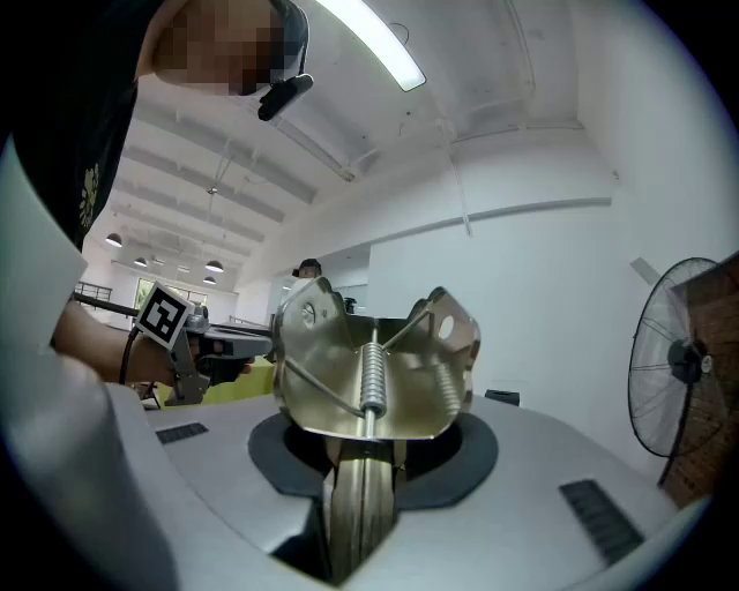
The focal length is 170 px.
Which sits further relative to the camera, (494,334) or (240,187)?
(240,187)

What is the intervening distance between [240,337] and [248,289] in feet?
22.191

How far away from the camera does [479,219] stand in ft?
4.059

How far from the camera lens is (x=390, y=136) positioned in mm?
1742

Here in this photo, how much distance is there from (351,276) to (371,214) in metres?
2.656

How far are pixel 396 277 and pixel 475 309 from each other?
2.511ft

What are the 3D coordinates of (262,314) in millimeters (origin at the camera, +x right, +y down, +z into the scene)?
(-3074, 540, 4399)

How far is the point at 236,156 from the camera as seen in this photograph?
2006mm

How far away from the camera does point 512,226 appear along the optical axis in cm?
106.4

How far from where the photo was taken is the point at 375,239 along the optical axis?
73.79 inches

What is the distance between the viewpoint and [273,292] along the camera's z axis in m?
4.608

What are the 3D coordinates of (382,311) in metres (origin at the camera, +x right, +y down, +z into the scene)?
(0.101, 0.152, 1.666)

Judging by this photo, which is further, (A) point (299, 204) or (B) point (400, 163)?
(A) point (299, 204)

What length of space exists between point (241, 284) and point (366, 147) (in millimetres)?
6579

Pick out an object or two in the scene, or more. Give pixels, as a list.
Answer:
- metal spring clip (375,371)

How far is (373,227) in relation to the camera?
193.3 centimetres

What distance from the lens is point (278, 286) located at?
4773mm

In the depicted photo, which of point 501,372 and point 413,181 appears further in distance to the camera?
point 413,181
